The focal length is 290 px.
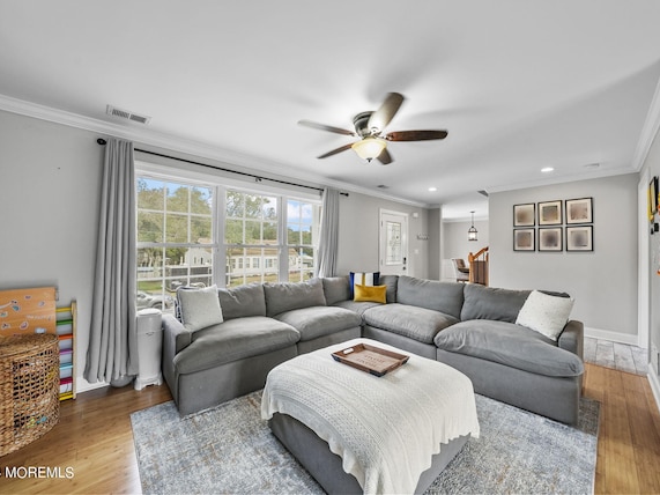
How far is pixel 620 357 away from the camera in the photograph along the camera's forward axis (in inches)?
138

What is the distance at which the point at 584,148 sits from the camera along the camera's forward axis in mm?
3381

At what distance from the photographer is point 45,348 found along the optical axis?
2.07 m

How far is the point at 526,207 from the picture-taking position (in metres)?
4.99

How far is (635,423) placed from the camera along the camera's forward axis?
2170mm

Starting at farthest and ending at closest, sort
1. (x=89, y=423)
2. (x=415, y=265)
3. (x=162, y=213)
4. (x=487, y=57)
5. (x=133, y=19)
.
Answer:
(x=415, y=265) → (x=162, y=213) → (x=89, y=423) → (x=487, y=57) → (x=133, y=19)

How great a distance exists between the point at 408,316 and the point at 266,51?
2792 mm

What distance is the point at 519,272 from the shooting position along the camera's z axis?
16.6 feet

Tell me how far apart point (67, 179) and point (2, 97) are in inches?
27.0

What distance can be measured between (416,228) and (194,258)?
514cm

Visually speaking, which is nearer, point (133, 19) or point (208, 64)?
point (133, 19)

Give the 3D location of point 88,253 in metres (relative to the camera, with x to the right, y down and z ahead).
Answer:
(-2.22, 0.06, 2.66)

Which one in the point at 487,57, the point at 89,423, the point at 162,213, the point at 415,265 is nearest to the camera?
the point at 487,57

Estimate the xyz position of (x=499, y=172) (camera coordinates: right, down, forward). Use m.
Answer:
(2.57, -1.13, 4.41)

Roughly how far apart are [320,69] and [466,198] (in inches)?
222

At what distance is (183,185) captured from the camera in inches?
132

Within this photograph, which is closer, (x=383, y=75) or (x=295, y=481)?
(x=295, y=481)

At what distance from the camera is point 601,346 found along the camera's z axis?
3.95m

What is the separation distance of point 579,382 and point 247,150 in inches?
152

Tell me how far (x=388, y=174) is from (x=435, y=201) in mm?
2886

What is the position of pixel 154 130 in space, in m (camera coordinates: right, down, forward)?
(-1.76, -1.18, 2.90)

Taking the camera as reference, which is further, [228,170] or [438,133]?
[228,170]

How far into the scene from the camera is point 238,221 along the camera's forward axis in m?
3.82
